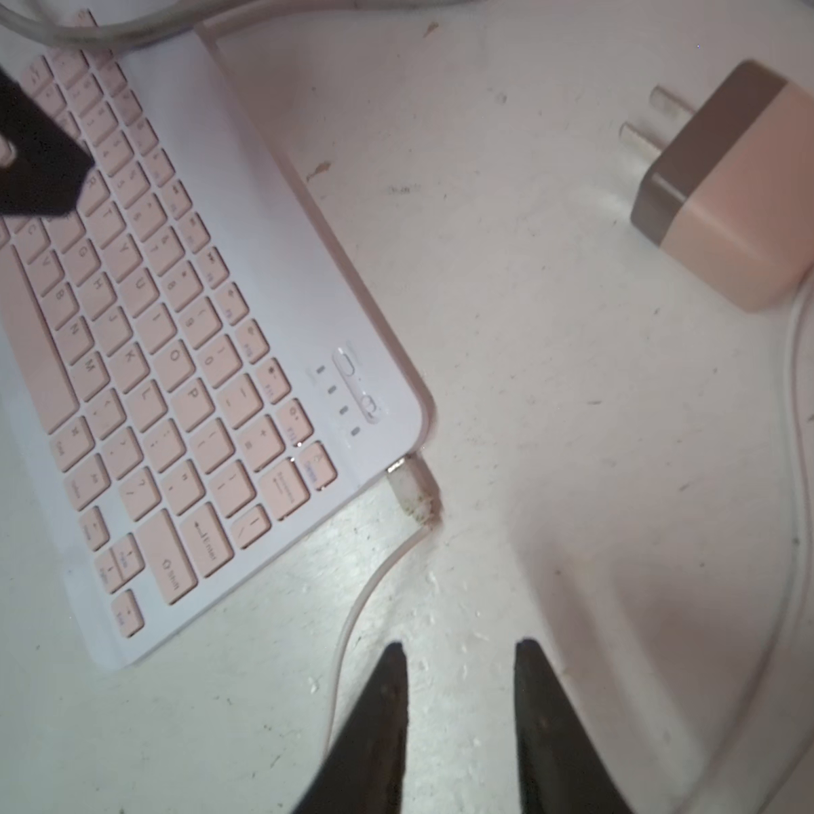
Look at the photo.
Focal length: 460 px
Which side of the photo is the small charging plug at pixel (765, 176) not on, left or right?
Left
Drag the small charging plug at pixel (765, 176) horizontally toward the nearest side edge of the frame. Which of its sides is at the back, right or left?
Left
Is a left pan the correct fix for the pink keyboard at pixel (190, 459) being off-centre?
Yes
